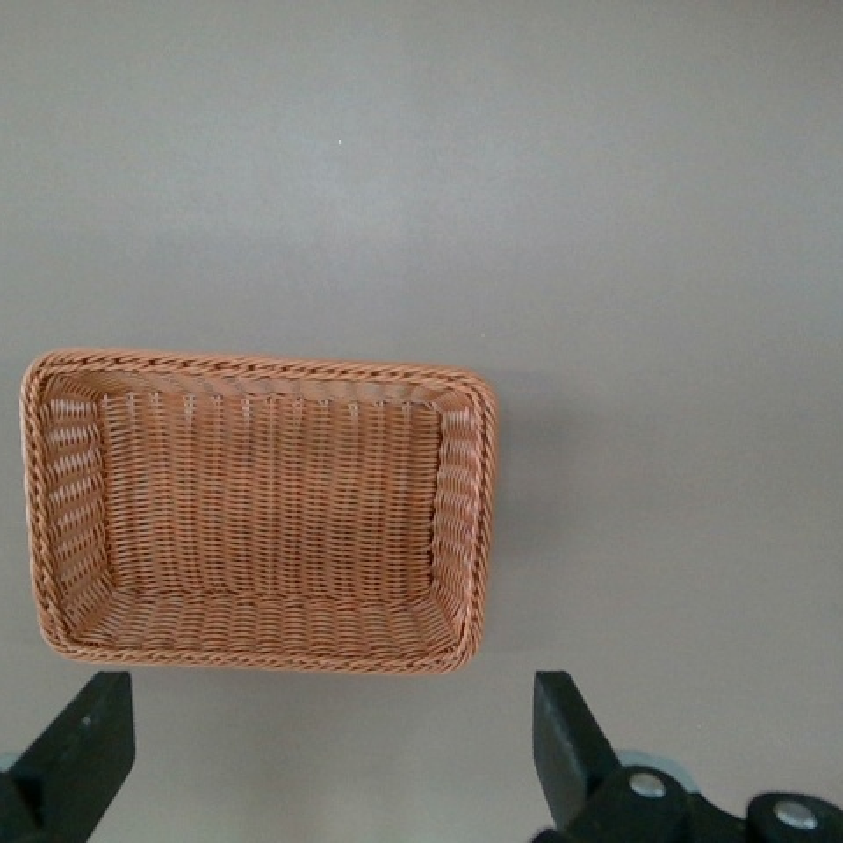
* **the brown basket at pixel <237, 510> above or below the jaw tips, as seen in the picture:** above
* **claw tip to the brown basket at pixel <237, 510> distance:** 41 centimetres
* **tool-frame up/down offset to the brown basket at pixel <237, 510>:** 4 centimetres down
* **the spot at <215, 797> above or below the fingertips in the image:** below
